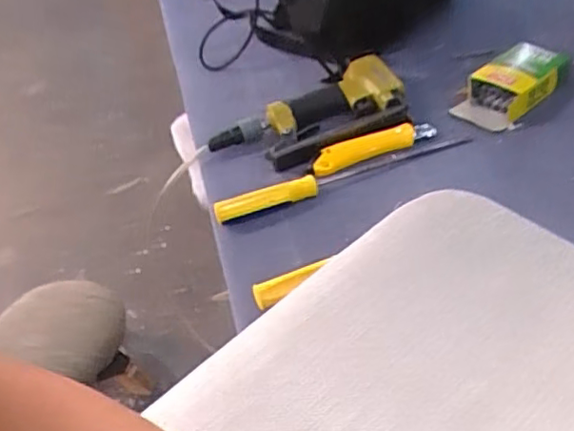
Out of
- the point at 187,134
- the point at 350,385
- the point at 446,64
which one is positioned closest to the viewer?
the point at 350,385

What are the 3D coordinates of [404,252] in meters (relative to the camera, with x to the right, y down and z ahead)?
(0.098, 0.031, 0.514)

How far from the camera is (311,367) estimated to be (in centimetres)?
45.0

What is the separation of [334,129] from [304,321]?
342 millimetres

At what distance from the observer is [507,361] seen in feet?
1.427

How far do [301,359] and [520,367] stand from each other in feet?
0.513

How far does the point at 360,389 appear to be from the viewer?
434 millimetres

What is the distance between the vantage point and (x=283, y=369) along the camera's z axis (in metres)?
0.454

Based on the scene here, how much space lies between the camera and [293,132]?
0.756 m

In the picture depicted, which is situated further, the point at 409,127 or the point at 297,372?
the point at 409,127

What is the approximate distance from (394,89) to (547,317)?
0.405 m

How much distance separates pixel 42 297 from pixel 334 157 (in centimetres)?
108.7

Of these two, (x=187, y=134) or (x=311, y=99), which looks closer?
(x=311, y=99)

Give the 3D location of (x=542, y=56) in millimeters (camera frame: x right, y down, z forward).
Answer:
(346, -215, 825)

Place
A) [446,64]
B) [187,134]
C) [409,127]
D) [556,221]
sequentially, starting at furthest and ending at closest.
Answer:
[187,134]
[446,64]
[409,127]
[556,221]

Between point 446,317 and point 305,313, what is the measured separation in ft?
0.363

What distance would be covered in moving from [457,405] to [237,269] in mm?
324

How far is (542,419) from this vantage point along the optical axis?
0.401 m

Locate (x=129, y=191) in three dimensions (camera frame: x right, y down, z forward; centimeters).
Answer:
(-49.6, -7.7, 195.0)

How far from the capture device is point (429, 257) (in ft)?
1.648

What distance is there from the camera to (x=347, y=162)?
2.405 feet

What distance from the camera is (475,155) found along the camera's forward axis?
2.365ft

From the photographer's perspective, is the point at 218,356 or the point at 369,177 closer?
the point at 218,356
